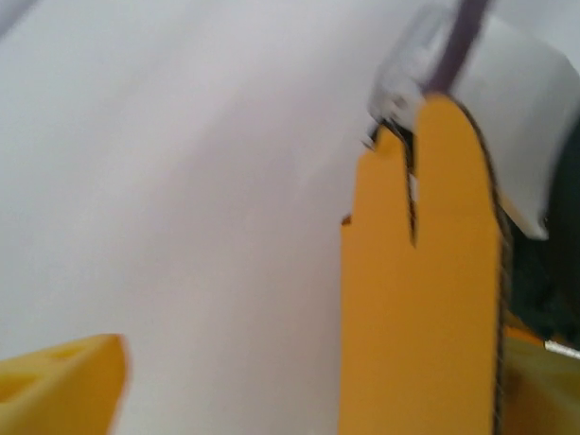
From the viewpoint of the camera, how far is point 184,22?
1.112ft

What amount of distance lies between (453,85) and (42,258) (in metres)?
0.315

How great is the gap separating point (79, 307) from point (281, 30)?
283 mm

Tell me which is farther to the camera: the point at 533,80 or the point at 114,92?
the point at 114,92

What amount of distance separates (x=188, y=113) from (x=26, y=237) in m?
0.168

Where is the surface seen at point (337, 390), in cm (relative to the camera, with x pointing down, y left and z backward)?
(11.5, -3.1, -24.6)

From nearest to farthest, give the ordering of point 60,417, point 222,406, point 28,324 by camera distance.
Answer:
point 60,417 → point 222,406 → point 28,324

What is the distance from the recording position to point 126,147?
0.311 meters

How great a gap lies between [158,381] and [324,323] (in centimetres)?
12.4

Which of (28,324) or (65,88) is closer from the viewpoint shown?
(28,324)

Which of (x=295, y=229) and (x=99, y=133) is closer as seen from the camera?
(x=295, y=229)

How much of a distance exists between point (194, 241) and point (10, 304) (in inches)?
6.05

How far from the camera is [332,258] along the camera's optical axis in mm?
269

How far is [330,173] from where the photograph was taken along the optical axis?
0.938ft

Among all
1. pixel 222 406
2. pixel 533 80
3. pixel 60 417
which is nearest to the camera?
pixel 60 417

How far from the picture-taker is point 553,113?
11.8cm

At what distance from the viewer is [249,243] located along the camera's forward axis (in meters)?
0.278

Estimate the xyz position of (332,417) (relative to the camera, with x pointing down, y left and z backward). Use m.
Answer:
(0.131, -0.028, -0.242)

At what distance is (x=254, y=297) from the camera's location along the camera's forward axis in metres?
0.268

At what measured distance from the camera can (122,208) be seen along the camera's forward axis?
29.7 cm

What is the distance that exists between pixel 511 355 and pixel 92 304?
0.284 m

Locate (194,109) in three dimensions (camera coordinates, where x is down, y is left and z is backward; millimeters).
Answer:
(-92, 81, -314)

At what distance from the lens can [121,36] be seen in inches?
13.51
